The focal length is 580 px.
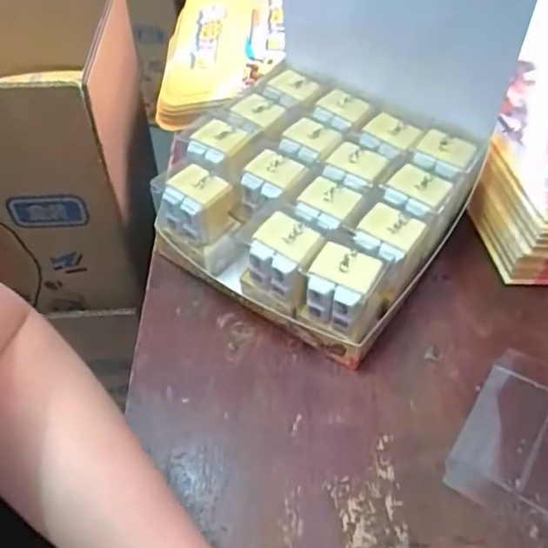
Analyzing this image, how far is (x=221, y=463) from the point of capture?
401 millimetres

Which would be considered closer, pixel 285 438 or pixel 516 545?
pixel 516 545

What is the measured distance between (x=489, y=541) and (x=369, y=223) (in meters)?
0.222

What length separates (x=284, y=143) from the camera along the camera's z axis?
47.1cm

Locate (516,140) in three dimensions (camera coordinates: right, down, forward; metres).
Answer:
(0.198, -0.109, 0.474)

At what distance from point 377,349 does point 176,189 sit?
0.197m

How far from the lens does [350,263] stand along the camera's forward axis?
395 mm

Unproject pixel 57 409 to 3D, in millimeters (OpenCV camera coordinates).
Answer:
(-113, 71, 303)

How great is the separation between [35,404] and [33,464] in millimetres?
30

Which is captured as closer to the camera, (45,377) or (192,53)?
(45,377)

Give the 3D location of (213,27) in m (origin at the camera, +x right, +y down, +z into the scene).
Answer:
(-0.064, -0.261, 0.615)

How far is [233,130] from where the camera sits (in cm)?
47.2

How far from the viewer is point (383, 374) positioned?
1.427ft

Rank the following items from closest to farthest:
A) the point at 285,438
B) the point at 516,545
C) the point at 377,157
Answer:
the point at 516,545 → the point at 285,438 → the point at 377,157

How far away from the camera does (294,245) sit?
407 mm

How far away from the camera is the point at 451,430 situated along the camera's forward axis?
0.409 m

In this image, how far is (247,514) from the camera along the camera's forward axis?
379 millimetres

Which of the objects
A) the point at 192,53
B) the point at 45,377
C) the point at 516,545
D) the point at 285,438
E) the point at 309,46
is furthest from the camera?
the point at 192,53

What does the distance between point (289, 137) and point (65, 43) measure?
32.83 inches

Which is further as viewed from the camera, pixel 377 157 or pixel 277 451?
pixel 377 157

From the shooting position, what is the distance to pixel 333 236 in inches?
16.18

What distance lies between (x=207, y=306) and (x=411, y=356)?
0.167 metres

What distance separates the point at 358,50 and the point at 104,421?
15.13 inches
